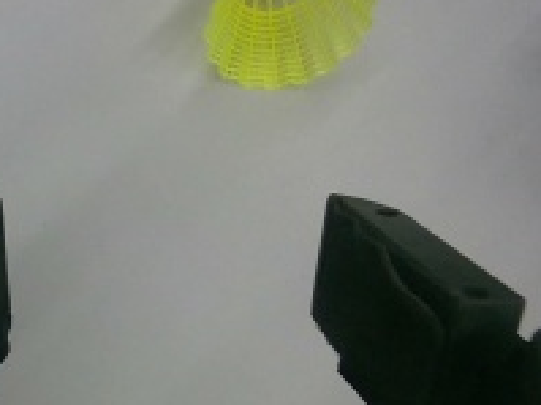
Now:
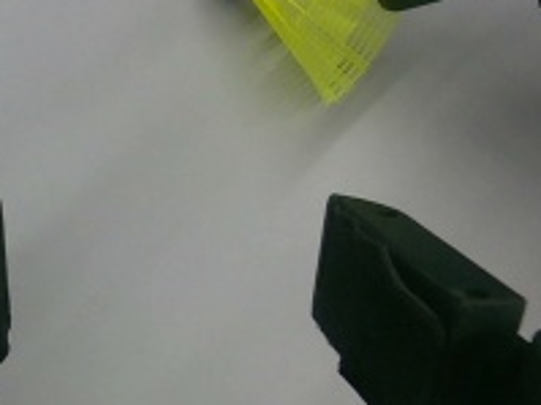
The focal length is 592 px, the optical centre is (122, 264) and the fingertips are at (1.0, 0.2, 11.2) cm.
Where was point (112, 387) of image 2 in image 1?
[119, 382]
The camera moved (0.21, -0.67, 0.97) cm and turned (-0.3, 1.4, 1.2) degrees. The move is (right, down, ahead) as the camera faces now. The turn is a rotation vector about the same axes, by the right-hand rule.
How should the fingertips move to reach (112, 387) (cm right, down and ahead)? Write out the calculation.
Same point in image 1: (119, 382)
Lens distortion: small
With the camera's turn undone = (119, 382) rotated by (0.3, -1.4, -1.2) degrees = (107, 379)
Parallax in y = 379 - 387 = -8 px, too small to triangulate
Estimated depth ~ 22.1 cm
Right of the camera = (x - centre x) * depth / focal length = (112 - 122) * 22.1 / 592 = -0.4 cm
Down from the camera = (y - centre y) * depth / focal length = (387 - 264) * 22.1 / 592 = 4.6 cm
From the fingertips = (right, down, depth) - fingertips = (-0.4, 4.6, 22.1) - (1.0, 0.2, 11.2) = (-1.4, 4.4, 10.9) cm
Would closing now pinch that exact spot? no
